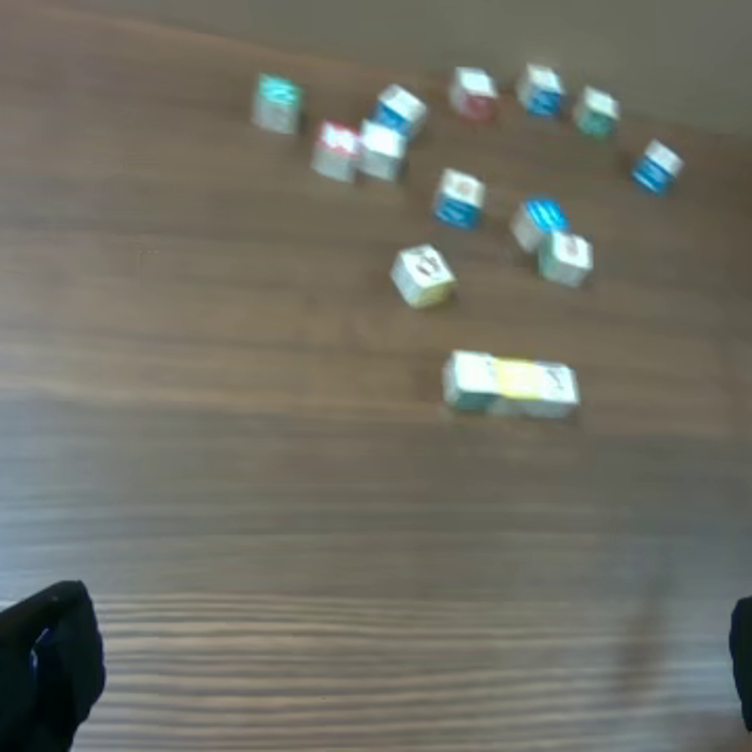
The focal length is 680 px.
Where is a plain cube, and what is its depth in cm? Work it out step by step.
Location: (567, 251)
Endpoints: (542, 250), (590, 266)
Size in the image = √((590 - 542)² + (266 - 250)²) = 51 px
Real size ≈ 4.2 cm
Depth = focal length × real size / size in the image = 680 × 4.2 / 51 = 56.0 cm
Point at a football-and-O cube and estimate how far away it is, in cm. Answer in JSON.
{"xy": [339, 145], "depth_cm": 55.3}
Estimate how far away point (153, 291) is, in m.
0.48
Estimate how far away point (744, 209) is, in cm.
71.9
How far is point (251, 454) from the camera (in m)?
0.44
